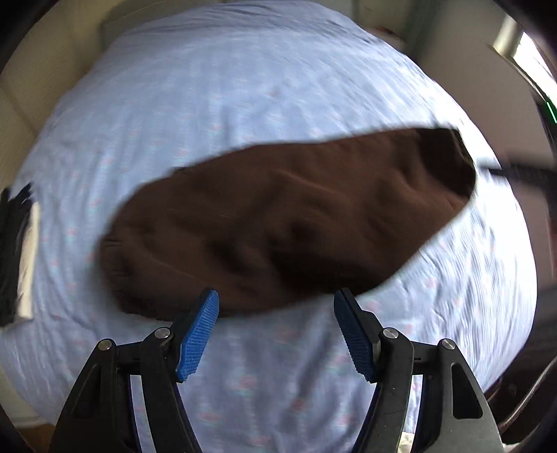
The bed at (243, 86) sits 0.332 metres from the camera.
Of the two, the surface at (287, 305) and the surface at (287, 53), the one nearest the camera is the surface at (287, 305).
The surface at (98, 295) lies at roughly 0.200 metres from the camera.
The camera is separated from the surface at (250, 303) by 0.191 metres.
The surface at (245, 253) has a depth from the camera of 0.191 metres.
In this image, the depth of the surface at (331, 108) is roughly 0.319 metres.
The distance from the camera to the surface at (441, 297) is 0.219 metres.
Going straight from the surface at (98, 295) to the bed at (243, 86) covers 0.420 metres.
